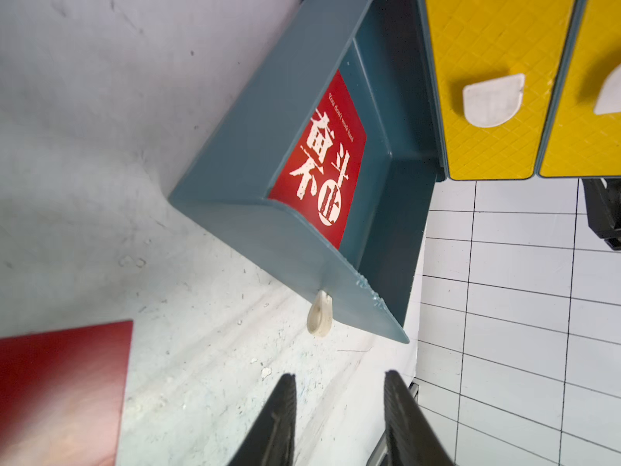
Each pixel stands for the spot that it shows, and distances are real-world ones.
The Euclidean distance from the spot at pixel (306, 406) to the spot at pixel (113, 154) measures 20.4 cm.
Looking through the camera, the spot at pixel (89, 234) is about 9.4 cm away.
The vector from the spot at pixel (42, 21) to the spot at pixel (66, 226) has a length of 5.5 cm.
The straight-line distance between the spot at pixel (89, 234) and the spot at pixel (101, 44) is 5.9 cm.
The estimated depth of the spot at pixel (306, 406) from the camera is 21.1 cm.
